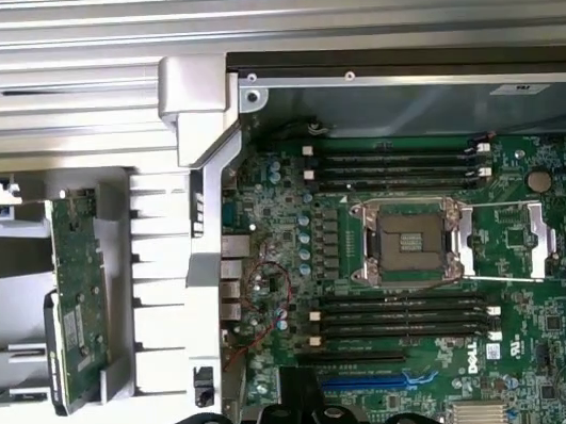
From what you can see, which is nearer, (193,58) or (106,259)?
(193,58)

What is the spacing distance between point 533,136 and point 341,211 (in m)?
0.182

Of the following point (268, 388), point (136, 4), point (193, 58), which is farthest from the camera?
point (136, 4)

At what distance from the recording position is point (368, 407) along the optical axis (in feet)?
1.159

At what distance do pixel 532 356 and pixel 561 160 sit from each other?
0.172 meters

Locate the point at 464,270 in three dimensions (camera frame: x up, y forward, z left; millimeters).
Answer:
(-49, 359, -153)

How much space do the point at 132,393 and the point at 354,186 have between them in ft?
0.875

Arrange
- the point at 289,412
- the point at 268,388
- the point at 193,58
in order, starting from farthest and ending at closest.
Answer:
the point at 268,388
the point at 193,58
the point at 289,412

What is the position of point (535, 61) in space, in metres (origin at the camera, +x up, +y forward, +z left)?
(0.078, 0.222, -0.130)

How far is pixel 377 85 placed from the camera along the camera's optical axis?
0.223 m

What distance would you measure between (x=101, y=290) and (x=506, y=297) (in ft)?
1.126

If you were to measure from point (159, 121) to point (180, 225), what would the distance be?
0.097m

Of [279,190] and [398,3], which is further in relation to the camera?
[398,3]

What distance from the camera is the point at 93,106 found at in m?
0.381

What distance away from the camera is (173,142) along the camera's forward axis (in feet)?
1.252

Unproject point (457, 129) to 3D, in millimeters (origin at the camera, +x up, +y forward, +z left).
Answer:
(68, 352, -144)

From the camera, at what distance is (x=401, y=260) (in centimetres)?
36.2

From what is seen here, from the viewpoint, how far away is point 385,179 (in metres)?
0.367

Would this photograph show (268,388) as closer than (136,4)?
Yes

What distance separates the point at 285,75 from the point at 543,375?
0.337 metres

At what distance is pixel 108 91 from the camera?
1.256 feet

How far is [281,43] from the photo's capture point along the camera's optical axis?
1.274 feet

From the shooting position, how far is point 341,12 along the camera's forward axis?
1.284 ft
